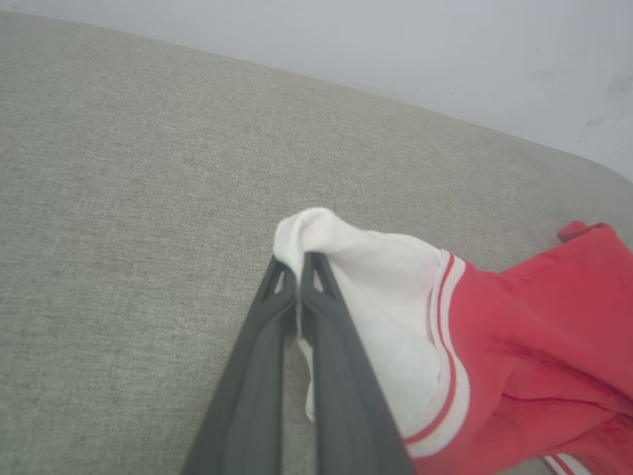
How far from the camera would you say pixel [315, 168] is? 27 centimeters
How far away does pixel [478, 249] sit from the point where this was shot? 27 centimeters
What is the depth value of pixel [214, 338]? 17 centimeters
Depth-wise, pixel [68, 147] or pixel [228, 40]: which comes first? pixel [68, 147]
